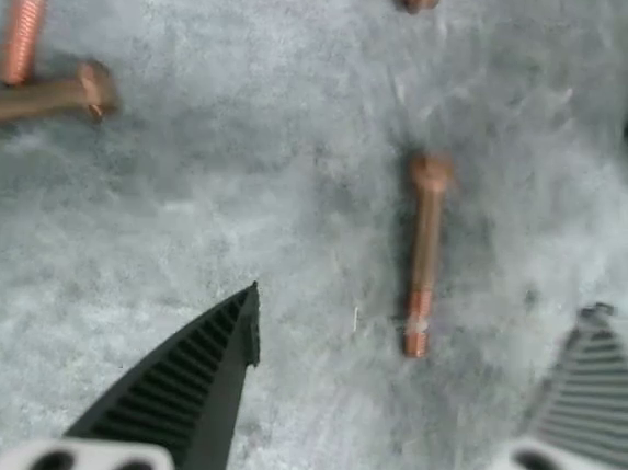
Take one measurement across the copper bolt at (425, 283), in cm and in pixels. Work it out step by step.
Real size ≈ 7.5 cm
Edges: (423, 355), (431, 156)
Apparent size = √((431 − 423)² + (355 − 156)²) = 199 px
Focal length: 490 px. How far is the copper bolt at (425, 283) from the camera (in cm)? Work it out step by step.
Depth = focal length × real size ÷ apparent size = 490 × 7.5 ÷ 199 = 18.5 cm
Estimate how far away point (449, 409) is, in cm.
19.6
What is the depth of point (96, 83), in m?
0.15
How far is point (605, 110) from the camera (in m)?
0.20
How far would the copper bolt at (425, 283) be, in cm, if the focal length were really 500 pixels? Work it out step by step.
Depth = focal length × real size ÷ apparent size = 500 × 7.5 ÷ 199 = 18.8 cm
